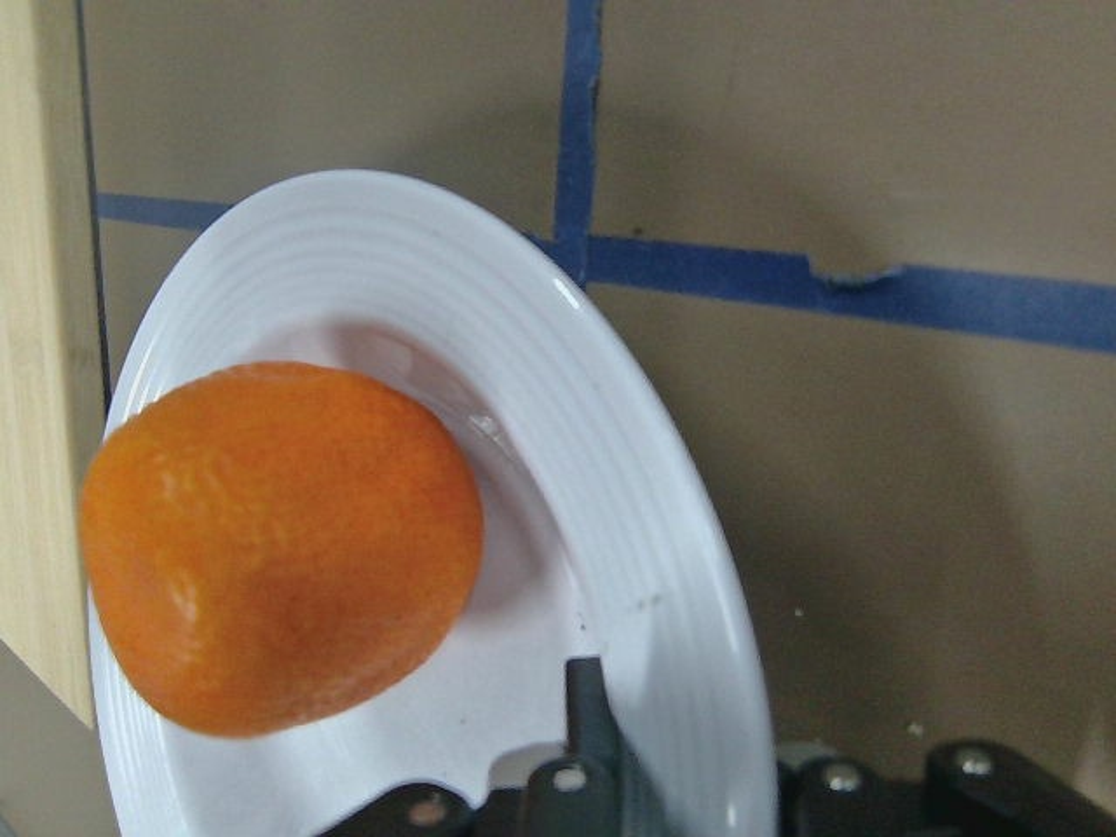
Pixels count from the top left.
### How wide is the orange, for grasping purposes, in cm?
7.7 cm.

### Compute the depth of the orange in camera coordinates. (Unit: cm)
14.2 cm.

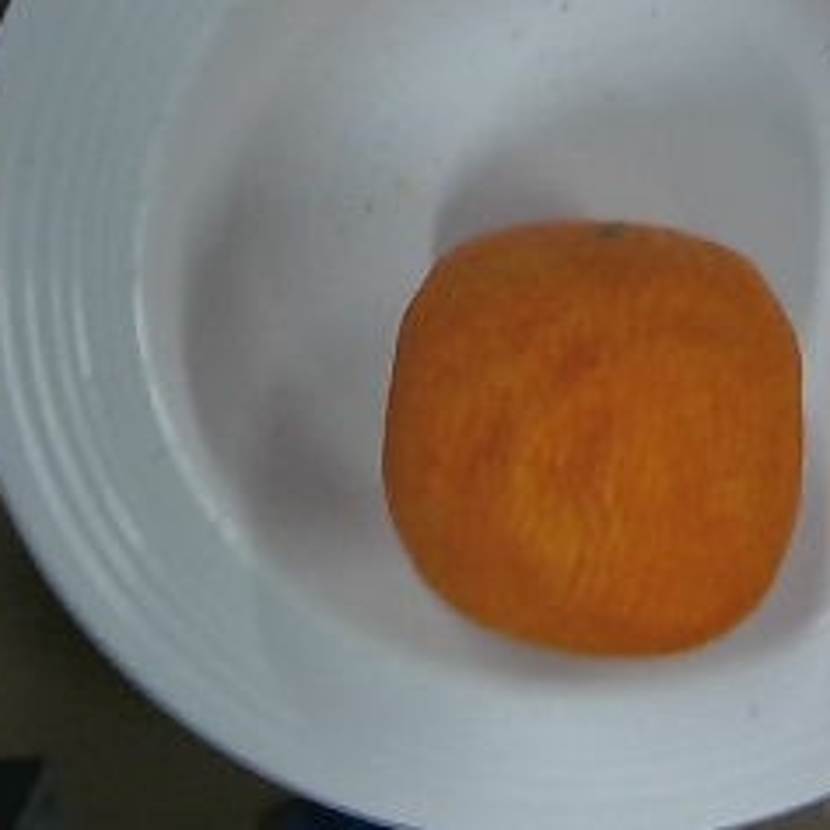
### Compute the depth of the orange in camera coordinates. (Unit: cm)
26.6 cm.

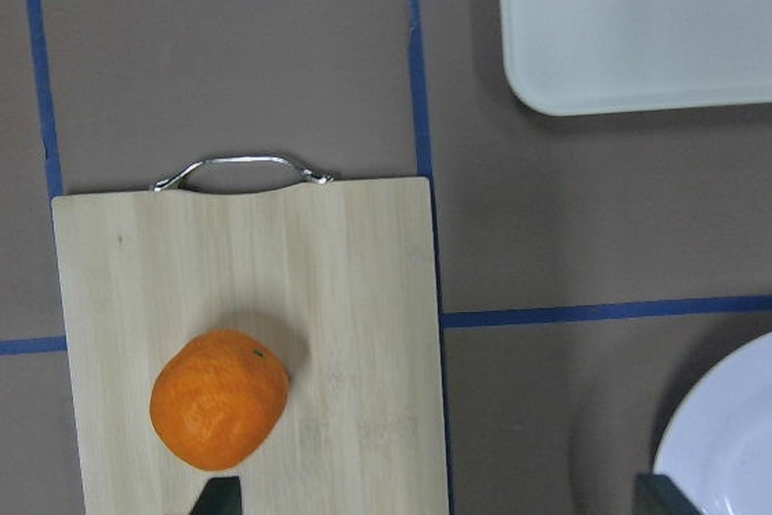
### Compute the depth of the round plate in camera coordinates. (Unit: cm)
35.9 cm.

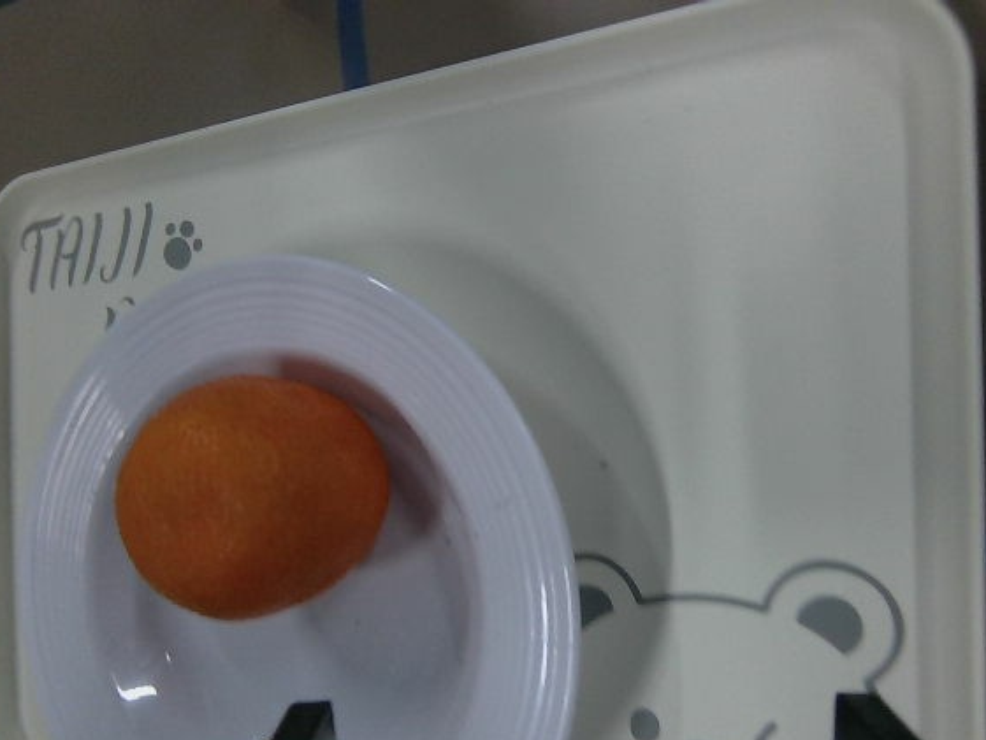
### Compute the depth of the round plate in camera coordinates. (Unit: cm)
26.1 cm.

